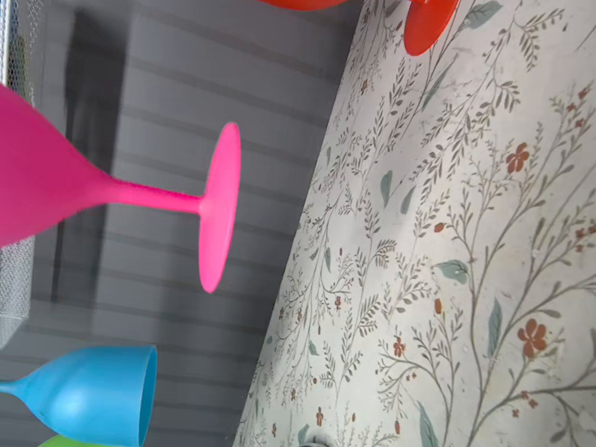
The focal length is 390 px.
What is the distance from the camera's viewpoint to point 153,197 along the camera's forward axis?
0.172 m

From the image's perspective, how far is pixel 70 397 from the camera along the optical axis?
29.1 centimetres

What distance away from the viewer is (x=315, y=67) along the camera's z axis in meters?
0.554

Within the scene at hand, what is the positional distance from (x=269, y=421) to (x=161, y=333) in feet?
0.769

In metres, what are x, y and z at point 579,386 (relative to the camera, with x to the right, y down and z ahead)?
(0.116, 0.064, 0.164)

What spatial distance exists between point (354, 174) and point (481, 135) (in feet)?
0.568

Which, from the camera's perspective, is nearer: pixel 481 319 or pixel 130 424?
pixel 481 319

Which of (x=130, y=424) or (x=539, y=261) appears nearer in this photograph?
(x=539, y=261)

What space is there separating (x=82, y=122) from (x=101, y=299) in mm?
249

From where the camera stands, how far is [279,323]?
0.556 m

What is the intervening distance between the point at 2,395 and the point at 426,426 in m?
0.688

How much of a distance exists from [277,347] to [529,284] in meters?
0.398

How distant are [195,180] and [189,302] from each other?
19.0 cm

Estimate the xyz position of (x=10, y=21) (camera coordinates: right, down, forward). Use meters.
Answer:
(-0.262, -0.170, 0.348)

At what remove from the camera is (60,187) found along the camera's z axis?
0.148 metres

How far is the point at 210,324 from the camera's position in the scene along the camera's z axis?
63.8cm

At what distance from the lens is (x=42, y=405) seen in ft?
0.958

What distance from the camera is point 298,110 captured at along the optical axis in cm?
56.5

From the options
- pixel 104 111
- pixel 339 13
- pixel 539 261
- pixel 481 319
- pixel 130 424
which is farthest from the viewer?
pixel 339 13

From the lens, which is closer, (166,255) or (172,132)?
(172,132)

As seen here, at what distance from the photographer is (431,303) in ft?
0.855

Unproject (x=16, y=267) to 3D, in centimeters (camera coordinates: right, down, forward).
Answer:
(-35.2, 5.2, 45.6)

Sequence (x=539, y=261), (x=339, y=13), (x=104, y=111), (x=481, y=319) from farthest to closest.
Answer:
(x=339, y=13)
(x=104, y=111)
(x=481, y=319)
(x=539, y=261)
